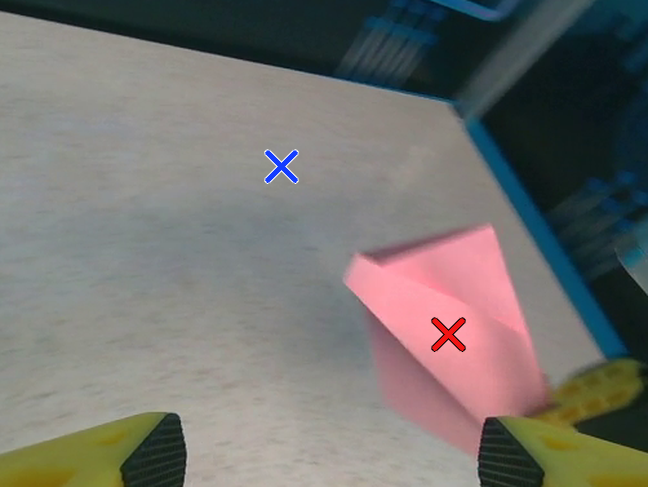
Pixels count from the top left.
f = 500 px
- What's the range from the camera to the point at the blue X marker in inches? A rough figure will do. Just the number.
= 22
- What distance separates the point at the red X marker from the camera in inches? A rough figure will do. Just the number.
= 10
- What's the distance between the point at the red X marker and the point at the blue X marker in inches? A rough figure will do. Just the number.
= 14
